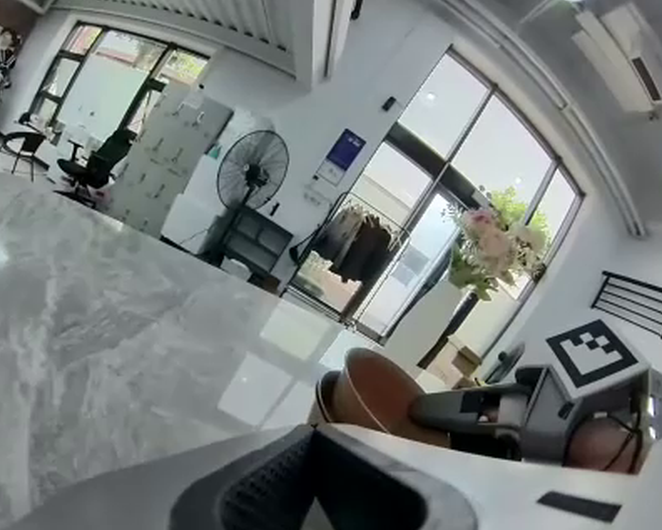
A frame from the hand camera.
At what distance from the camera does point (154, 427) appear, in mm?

Depth: 120 mm.

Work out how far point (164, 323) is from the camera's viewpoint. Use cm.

Looks like 21.9 cm.

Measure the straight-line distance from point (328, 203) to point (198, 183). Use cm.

Straight line: 150.2 cm.

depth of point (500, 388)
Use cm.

16.3 cm from the camera.

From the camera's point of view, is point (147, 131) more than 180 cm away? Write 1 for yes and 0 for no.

1

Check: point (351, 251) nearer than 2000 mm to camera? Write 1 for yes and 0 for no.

0

